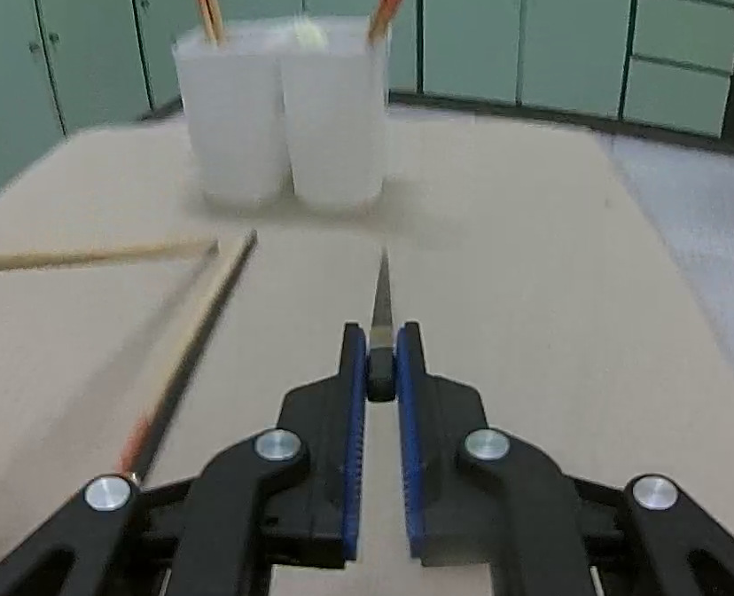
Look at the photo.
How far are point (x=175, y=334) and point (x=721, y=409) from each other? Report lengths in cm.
Approximately 29.0 centimetres.
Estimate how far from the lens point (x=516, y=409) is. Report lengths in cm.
Approximately 24.4 centimetres.
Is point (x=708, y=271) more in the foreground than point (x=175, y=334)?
No.
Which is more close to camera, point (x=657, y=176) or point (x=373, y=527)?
Point (x=373, y=527).
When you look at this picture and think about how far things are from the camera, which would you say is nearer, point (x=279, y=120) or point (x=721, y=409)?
Point (x=721, y=409).
